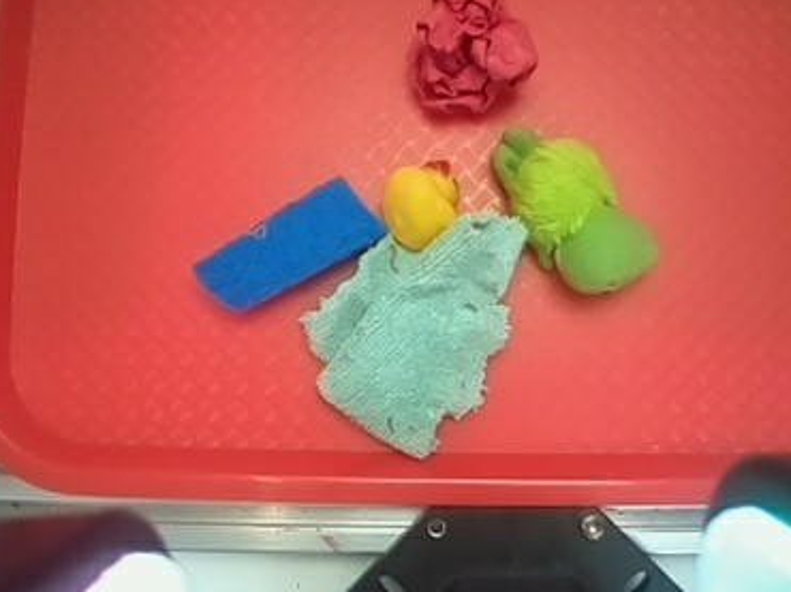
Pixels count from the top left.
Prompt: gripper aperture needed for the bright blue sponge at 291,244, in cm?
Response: 2.7

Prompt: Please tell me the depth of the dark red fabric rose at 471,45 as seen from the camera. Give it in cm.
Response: 26.1

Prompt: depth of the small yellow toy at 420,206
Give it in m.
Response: 0.259

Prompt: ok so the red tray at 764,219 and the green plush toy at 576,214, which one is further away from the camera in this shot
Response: red tray

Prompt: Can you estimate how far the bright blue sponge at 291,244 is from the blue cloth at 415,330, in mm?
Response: 58

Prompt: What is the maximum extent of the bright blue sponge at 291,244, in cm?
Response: 6.9

